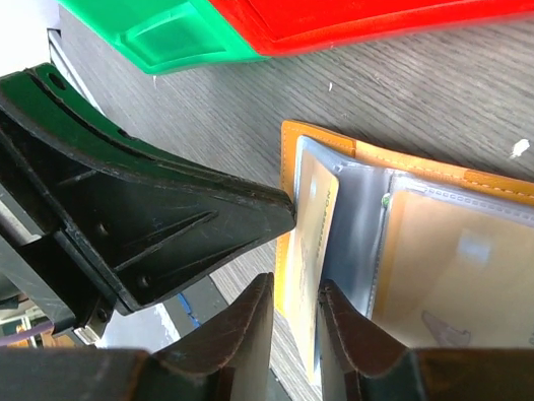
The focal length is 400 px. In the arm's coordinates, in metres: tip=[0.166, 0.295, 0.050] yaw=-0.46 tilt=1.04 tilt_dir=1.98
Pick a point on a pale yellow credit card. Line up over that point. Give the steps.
Pale yellow credit card: pixel (469, 277)
Going straight down, the gripper lands at: (359, 264)
Error right in the picture ≈ 0.056 m
Error up in the picture ≈ 0.014 m (measured in the arm's xy plane; from this camera angle, the point appears below the landing spot)
Picture right, in the arm's axes = (cos(yaw), sin(yaw)) = (cos(-0.46), sin(-0.46)) = (0.896, -0.444)
Picture up, in the arm's axes = (-sin(yaw), cos(yaw)) = (0.444, 0.896)
Move = error right × picture right + error up × picture up = 0.056 × (0.896, -0.444) + 0.014 × (0.444, 0.896) = (0.056, -0.012) m
Target = tip + move = (0.166, 0.295) + (0.056, -0.012) = (0.222, 0.283) m
Distance to move = √(0.056² + (-0.012)²) = 0.057 m
Already lined up (within 0.02 m)? 0.057 ≥ 0.02, so no
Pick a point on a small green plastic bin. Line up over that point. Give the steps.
Small green plastic bin: pixel (168, 32)
Going straight down, the gripper lands at: (359, 264)
Error right in the picture ≈ -0.080 m
Error up in the picture ≈ 0.096 m
Picture right, in the arm's axes = (cos(yaw), sin(yaw)) = (cos(-0.46), sin(-0.46)) = (0.896, -0.444)
Picture up, in the arm's axes = (-sin(yaw), cos(yaw)) = (0.444, 0.896)
Move = error right × picture right + error up × picture up = -0.080 × (0.896, -0.444) + 0.096 × (0.444, 0.896) = (-0.029, 0.122) m
Target = tip + move = (0.166, 0.295) + (-0.029, 0.122) = (0.137, 0.417) m
Distance to move = √((-0.029)² + 0.122²) = 0.125 m
Already lined up (within 0.02 m)? 0.125 ≥ 0.02, so no
